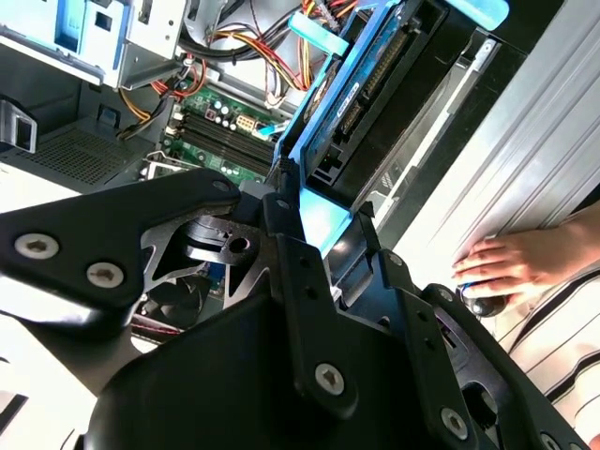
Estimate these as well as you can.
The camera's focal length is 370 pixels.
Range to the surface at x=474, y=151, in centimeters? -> About 44.6 cm from the camera.
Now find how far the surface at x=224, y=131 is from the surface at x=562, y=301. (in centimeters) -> They're about 58.5 cm apart.
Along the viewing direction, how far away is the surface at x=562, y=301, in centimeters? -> The depth is 59.3 cm.
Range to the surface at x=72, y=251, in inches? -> 2.6 in or so.
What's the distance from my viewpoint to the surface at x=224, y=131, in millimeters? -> Looks like 433 mm.
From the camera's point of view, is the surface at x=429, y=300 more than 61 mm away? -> yes
